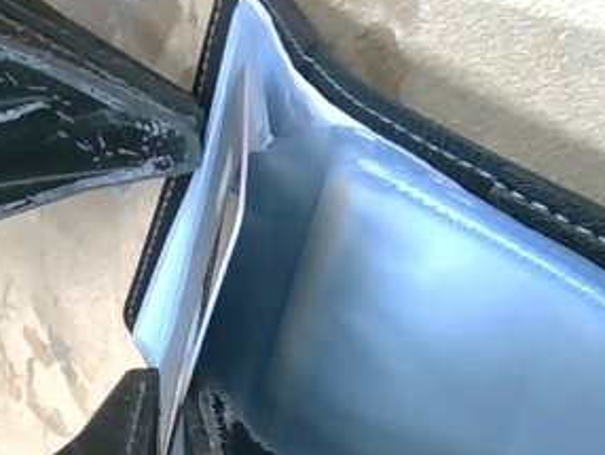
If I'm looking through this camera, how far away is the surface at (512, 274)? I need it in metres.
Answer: 0.15 m
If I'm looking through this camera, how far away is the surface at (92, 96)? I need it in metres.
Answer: 0.18 m
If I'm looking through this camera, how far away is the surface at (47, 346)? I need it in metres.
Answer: 0.27 m
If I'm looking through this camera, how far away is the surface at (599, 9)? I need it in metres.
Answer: 0.14 m
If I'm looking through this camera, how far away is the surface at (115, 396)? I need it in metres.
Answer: 0.12 m
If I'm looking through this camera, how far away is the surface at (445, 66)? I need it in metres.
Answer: 0.16 m
